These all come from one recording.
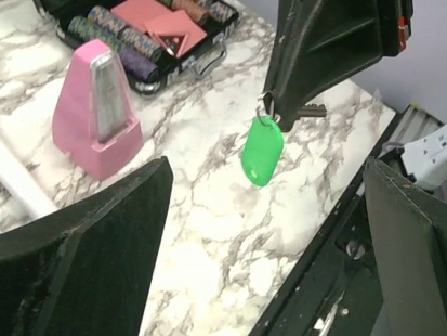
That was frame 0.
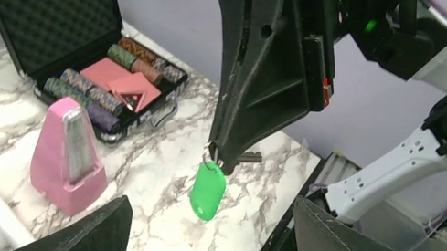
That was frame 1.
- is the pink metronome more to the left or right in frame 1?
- left
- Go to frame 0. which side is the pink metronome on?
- left
